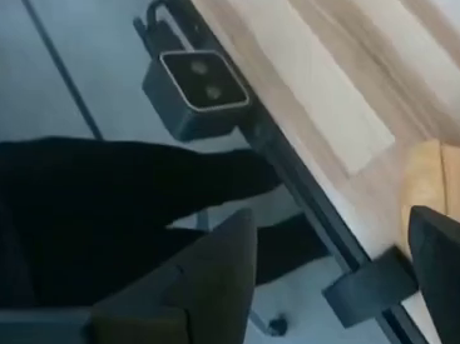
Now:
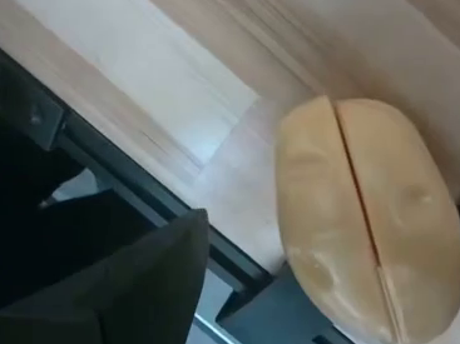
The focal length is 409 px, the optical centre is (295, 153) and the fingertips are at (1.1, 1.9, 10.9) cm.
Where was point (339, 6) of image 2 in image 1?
[452, 101]
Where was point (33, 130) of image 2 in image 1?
[253, 140]
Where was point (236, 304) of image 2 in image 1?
[338, 282]
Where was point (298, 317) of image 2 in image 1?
[378, 293]
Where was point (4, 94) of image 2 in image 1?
[248, 116]
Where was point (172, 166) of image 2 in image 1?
[330, 174]
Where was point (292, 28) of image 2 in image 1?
[424, 108]
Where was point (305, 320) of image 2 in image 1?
[382, 296]
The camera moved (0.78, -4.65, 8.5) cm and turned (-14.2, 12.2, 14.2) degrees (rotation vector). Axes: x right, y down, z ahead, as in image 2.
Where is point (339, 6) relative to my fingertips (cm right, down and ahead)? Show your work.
Same point in image 1: (452, 101)
Lens distortion: small
Corrected for the turn = (452, 101) rotated by (14.2, -12.2, -14.2) degrees = (336, -29)
Disparity in y = -29 − 6 = -35 px
Pixels from centre = -29 − 153 = -182 px
Depth = (focal length × move down − pixels from centre × move ahead) / disparity = (409 × (-4.65) − (-182) × 8.5) / (-35) = (-1901.85 − (-1547)) / (-35) = -354.85 / (-35) = 10.1 cm
Right of the camera = (x − centre x) × depth / focal length = (339 − 295) × 10.1 / 409 = 1.1 cm
Down from the camera = (y − centre y) × depth / focal length = (6 − 153) × 10.1 / 409 = -3.6 cm
Offset = (right, down, depth) − fingertips = (1.1, -3.6, 10.1) − (1.1, 1.9, 10.9) = (0.0, -5.5, -0.8) cm
Between the fingers? no
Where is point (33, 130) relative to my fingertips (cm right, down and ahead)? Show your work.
Same point in image 1: (253, 140)
Lens distortion: small
Corrected for the turn = (253, 140) rotated by (14.2, -12.2, -14.2) degrees = (143, 56)
Disparity in x = 143 − 33 = 110 px
Pixels from centre = 143 − 295 = -152 px
Depth = (focal length × move right − pixels from centre × move ahead) / disparity = (409 × 0.78 − (-152) × 8.5) / 110 = (319.02 − (-1292)) / 110 = 1611.02 / 110 = 14.6 cm
Right of the camera = (x − centre x) × depth / focal length = (33 − 295) × 14.6 / 409 = -9.4 cm
Down from the camera = (y − centre y) × depth / focal length = (130 − 153) × 14.6 / 409 = -0.8 cm
Offset = (right, down, depth) − fingertips = (-9.4, -0.8, 14.6) − (1.1, 1.9, 10.9) = (-10.5, -2.7, 3.7) cm
Between the fingers? no
